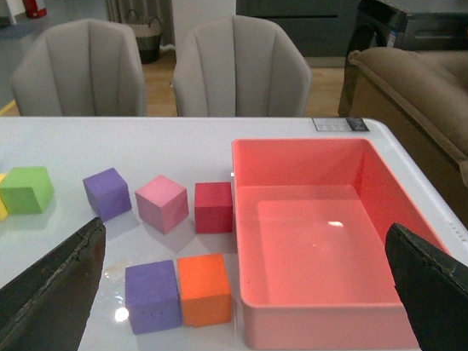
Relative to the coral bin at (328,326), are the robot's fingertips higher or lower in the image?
higher
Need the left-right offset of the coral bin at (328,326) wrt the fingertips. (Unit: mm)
right 113 mm
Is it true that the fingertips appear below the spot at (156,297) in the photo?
no
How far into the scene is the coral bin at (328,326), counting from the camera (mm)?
369 mm
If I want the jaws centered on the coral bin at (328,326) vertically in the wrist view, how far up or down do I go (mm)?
down 276 mm
